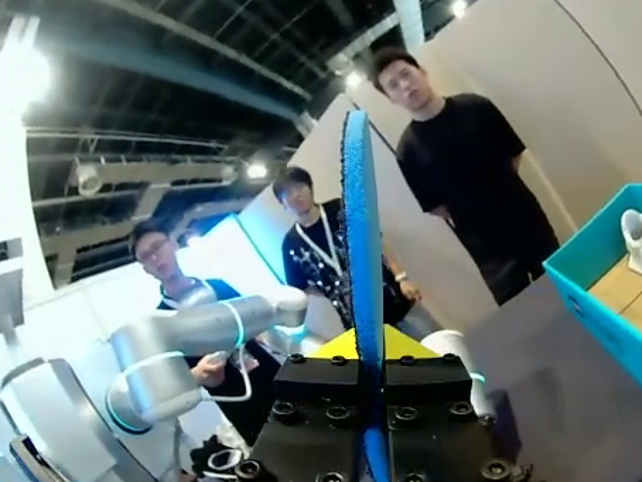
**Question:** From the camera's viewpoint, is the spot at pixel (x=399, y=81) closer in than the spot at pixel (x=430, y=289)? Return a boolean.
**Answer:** True

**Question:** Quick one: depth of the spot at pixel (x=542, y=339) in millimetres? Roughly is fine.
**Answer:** ~487 mm

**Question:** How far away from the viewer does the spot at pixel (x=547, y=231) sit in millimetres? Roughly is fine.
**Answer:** ~957 mm

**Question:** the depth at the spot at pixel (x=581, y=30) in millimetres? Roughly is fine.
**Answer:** ~844 mm

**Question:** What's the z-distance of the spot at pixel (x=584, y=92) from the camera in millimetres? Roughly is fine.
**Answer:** ~999 mm

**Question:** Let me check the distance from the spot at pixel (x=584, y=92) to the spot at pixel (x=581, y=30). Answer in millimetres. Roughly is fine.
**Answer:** ~398 mm

